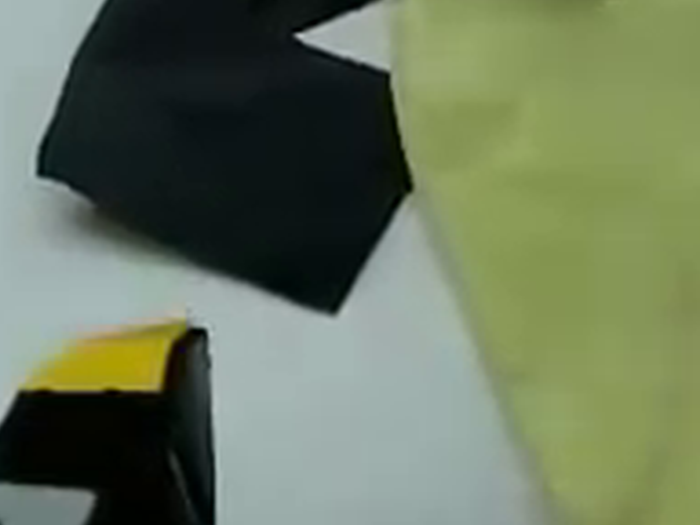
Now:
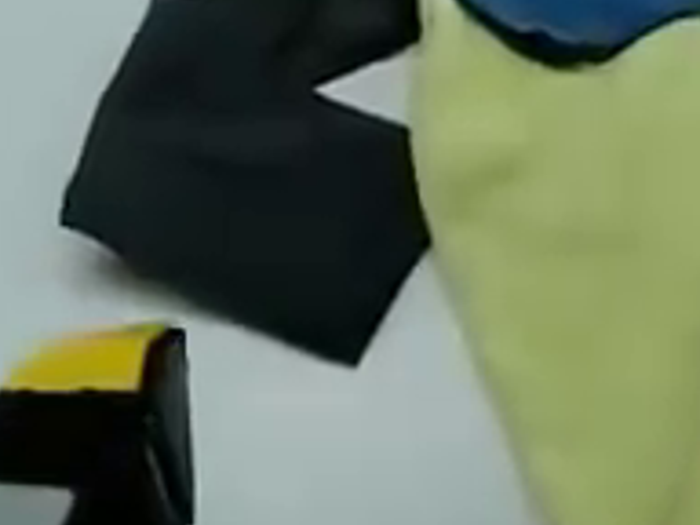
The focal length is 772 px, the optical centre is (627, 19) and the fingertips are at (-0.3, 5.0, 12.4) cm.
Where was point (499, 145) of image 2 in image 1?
[480, 93]
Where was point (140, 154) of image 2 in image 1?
[118, 104]
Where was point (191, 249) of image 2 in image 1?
[170, 198]
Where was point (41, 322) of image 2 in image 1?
[45, 309]
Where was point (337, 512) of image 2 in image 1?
[323, 465]
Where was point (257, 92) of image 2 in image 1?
[235, 40]
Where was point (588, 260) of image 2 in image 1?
[571, 209]
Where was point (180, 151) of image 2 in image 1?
[159, 100]
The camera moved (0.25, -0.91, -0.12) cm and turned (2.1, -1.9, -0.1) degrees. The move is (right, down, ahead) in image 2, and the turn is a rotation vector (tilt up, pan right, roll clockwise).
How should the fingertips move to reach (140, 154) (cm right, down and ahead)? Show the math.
Same point in image 1: (118, 104)
Lens distortion: too large to triangulate
Depth ≈ 21.6 cm
Right of the camera ≈ -16.2 cm
Down from the camera ≈ 4.5 cm
Offset = (right, down, depth) - fingertips = (-16.2, 4.5, 21.6) - (-0.3, 5.0, 12.4) = (-15.9, -0.5, 9.2) cm
Is that point where the fingertips would close? no
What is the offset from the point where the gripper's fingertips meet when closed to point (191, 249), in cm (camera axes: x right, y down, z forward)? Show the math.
Same point in image 1: (170, 198)
Lens distortion: too large to triangulate
Depth ≈ 19.7 cm
Right of the camera ≈ -13.1 cm
Down from the camera ≈ 6.9 cm
Offset = (right, down, depth) - fingertips = (-13.1, 6.9, 19.7) - (-0.3, 5.0, 12.4) = (-12.8, 1.9, 7.3) cm
Is that point where the fingertips would close? no
